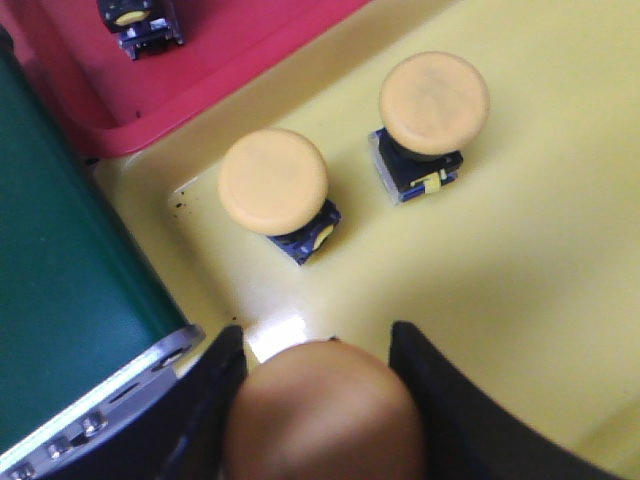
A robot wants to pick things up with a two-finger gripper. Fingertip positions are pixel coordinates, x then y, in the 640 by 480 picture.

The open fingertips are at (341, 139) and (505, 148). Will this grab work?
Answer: Yes

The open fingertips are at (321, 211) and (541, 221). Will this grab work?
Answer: No

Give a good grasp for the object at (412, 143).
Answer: [[351, 112], [497, 156]]

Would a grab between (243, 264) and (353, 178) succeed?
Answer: Yes

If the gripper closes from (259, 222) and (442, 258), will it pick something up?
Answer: No

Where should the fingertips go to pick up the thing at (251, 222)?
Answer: [[216, 235], [351, 168]]

